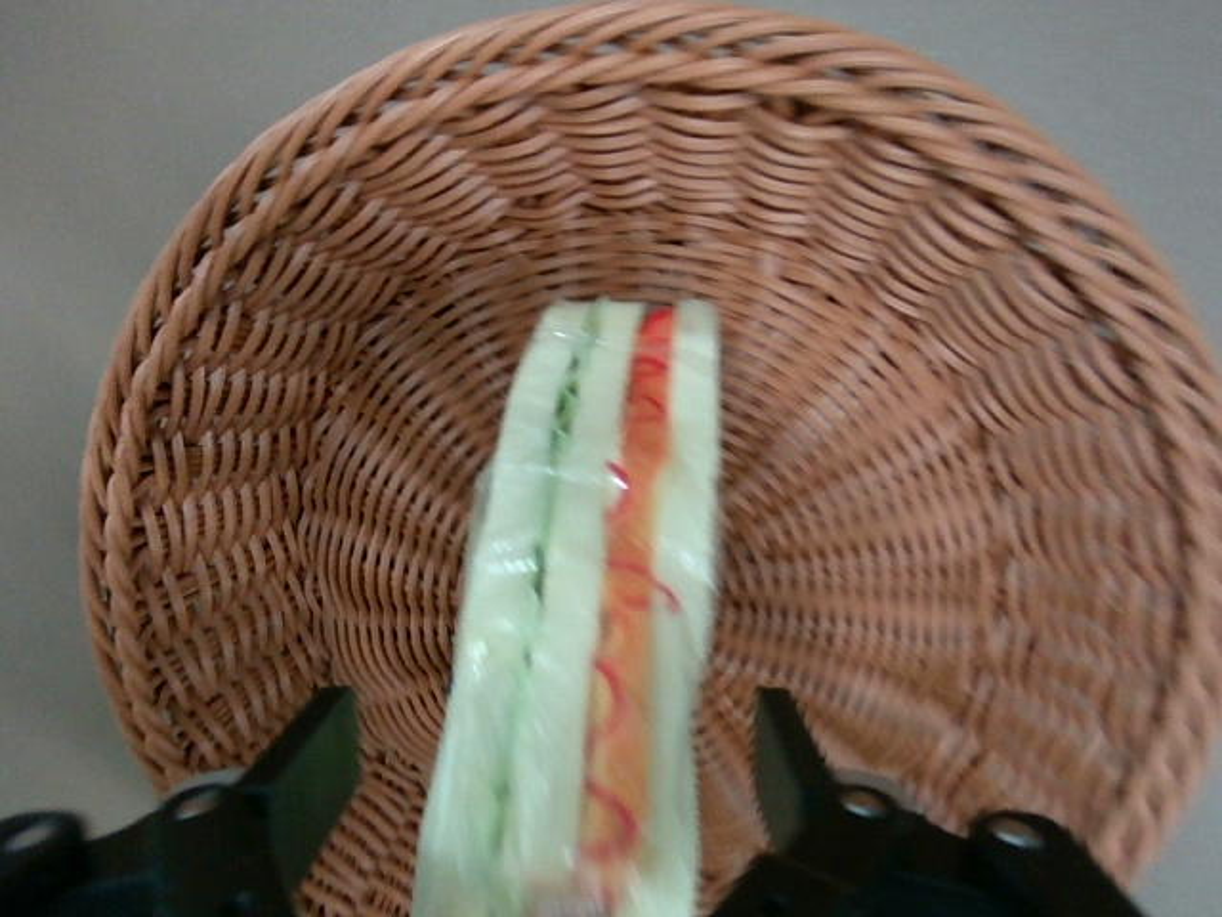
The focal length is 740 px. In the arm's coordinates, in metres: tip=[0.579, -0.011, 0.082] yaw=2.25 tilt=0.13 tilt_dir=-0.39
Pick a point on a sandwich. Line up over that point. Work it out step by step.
Sandwich: pixel (592, 633)
Where the gripper would land: (561, 705)
Gap right in the image ≈ 0.010 m
Gap up in the image ≈ 0.027 m
Image right, in the arm's axes = (cos(yaw), sin(yaw)) = (cos(2.25), sin(2.25)) = (-0.628, 0.778)
Image up, in the arm's axes = (-sin(yaw), cos(yaw)) = (-0.778, -0.628)
Move = gap right × image right + gap up × image up = 0.010 × (-0.628, 0.778) + 0.027 × (-0.778, -0.628) = (-0.027, -0.009) m
Goal = tip + move = (0.579, -0.011) + (-0.027, -0.009) = (0.552, -0.020) m
Distance to move = √((-0.027)² + (-0.009)²) = 0.028 m
Lined up to begin with (within 0.02 m)? 0.028 ≥ 0.02, so no
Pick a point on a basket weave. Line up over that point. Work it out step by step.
Basket weave: pixel (919, 438)
Where the gripper would land: (561, 705)
Gap right in the image ≈ 0.092 m
Gap up in the image ≈ 0.048 m
Image right, in the arm's axes = (cos(yaw), sin(yaw)) = (cos(2.25), sin(2.25)) = (-0.628, 0.778)
Image up, in the arm's axes = (-sin(yaw), cos(yaw)) = (-0.778, -0.628)
Move = gap right × image right + gap up × image up = 0.092 × (-0.628, 0.778) + 0.048 × (-0.778, -0.628) = (-0.095, 0.041) m
Goal = tip + move = (0.579, -0.011) + (-0.095, 0.041) = (0.484, 0.030) m
Distance to move = √((-0.095)² + 0.041²) = 0.103 m
Lined up to begin with (within 0.02 m)? 0.103 ≥ 0.02, so no
